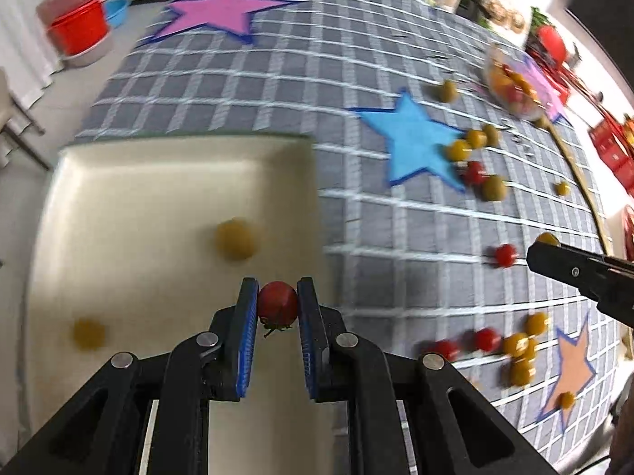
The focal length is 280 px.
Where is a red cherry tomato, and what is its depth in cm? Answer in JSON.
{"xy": [276, 298], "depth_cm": 10.8}
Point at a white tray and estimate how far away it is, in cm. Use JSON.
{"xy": [125, 255], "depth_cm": 18.0}
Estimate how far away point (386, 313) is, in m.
0.175
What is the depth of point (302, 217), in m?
0.199
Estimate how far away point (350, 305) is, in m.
0.177
